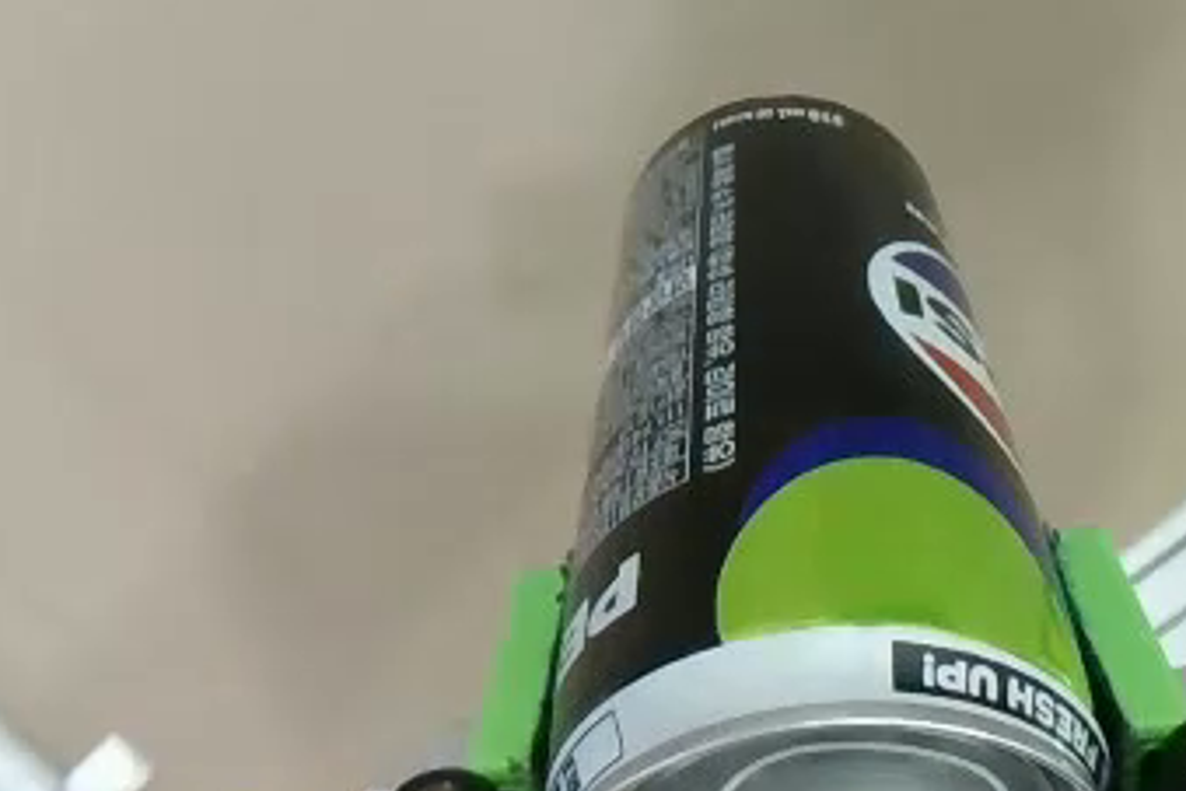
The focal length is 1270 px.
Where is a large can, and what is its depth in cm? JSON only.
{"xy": [827, 750], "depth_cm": 9.7}
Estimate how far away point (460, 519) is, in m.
0.32
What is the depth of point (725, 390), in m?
0.14
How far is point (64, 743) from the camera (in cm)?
33.5
